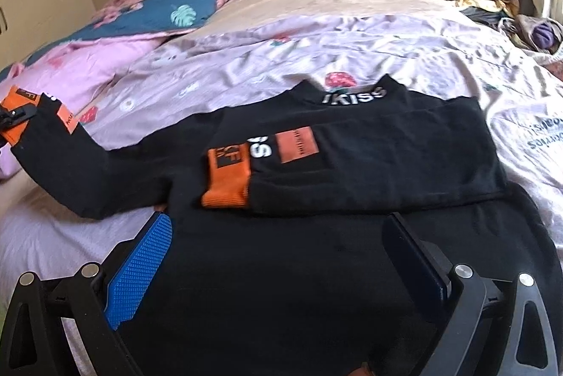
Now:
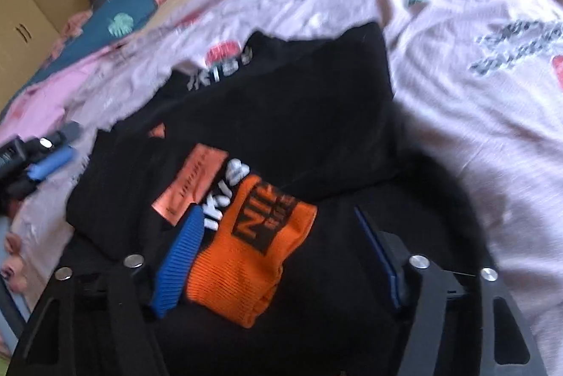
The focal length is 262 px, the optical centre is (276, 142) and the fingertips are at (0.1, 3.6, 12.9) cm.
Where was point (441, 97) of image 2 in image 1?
[514, 157]
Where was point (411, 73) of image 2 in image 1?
[497, 140]
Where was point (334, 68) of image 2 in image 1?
[457, 124]
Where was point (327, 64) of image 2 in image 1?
[452, 120]
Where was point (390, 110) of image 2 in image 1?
[497, 159]
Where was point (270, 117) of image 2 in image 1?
[418, 147]
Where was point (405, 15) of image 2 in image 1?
[486, 97]
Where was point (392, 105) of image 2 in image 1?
[497, 157]
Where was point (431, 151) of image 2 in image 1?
[520, 185]
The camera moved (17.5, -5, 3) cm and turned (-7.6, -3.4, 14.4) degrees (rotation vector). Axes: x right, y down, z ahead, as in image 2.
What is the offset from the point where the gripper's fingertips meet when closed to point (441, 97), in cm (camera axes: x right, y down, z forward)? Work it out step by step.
Same point in image 1: (514, 157)
Lens distortion: too large to triangulate
Depth: about 17.2 cm
Right of the camera: about 12.8 cm
Down from the camera: about -3.5 cm
Offset = (right, down, depth) - fingertips = (12.8, -3.5, 17.2) - (0.1, 3.6, 12.9) = (12.7, -7.1, 4.3) cm
Between the fingers? no
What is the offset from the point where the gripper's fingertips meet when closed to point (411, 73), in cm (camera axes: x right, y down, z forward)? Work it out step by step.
Same point in image 1: (497, 140)
Lens distortion: too large to triangulate
Depth: about 20.0 cm
Right of the camera: about 11.7 cm
Down from the camera: about -5.9 cm
Offset = (right, down, depth) - fingertips = (11.7, -5.9, 20.0) - (0.1, 3.6, 12.9) = (11.6, -9.5, 7.1) cm
Between the fingers? no
